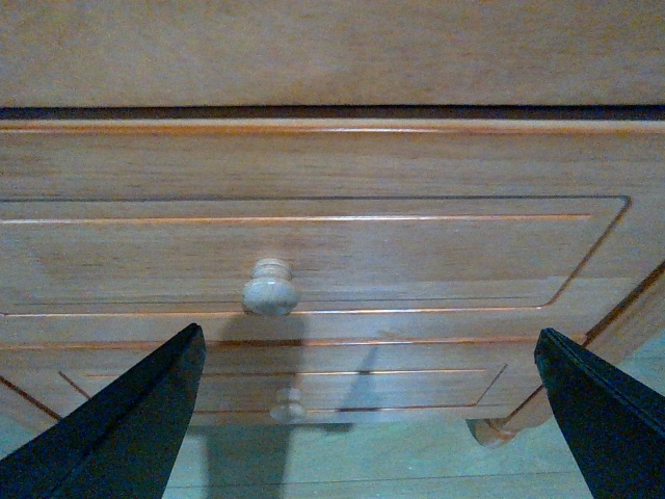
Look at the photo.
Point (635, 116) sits 4.7 in from the camera.
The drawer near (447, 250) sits 6.2 in from the camera.
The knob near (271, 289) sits 6.0 in from the camera.
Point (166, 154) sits 4.7 in from the camera.
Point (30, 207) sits 5.3 in from the camera.
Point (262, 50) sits 4.1 in from the camera.
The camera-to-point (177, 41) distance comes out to 4.0 in.
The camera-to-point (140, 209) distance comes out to 5.4 in.
